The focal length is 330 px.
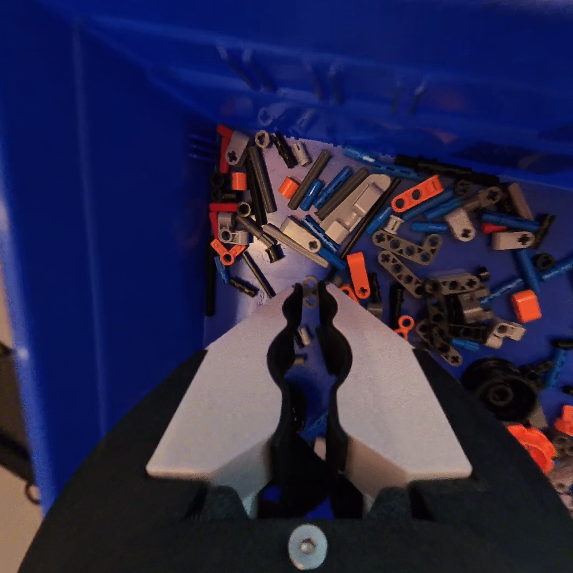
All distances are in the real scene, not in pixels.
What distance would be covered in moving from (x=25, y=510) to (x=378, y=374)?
1.486 feet

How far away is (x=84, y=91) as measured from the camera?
0.353ft

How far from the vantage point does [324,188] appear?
0.165m

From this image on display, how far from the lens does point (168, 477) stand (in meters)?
0.061

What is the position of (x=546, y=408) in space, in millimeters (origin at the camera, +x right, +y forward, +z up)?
(145, 163, -69)

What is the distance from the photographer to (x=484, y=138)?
0.367 feet

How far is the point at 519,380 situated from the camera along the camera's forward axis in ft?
0.483

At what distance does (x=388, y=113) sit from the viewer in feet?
0.363

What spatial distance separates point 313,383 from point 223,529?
15.3 cm

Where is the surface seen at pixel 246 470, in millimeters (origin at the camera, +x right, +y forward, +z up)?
(-8, 64, -39)

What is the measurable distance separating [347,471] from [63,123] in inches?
4.77

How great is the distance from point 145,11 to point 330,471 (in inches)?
7.96

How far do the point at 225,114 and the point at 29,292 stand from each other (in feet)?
0.342

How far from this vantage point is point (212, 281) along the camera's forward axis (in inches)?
7.53

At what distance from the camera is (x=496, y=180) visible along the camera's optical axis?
144mm

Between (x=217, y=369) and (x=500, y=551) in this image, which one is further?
(x=217, y=369)

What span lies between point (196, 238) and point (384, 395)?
133 mm

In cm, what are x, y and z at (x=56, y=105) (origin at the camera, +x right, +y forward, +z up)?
(-6.2, 10.1, 4.8)

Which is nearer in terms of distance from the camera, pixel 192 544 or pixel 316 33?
pixel 192 544

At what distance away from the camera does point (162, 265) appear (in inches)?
6.14
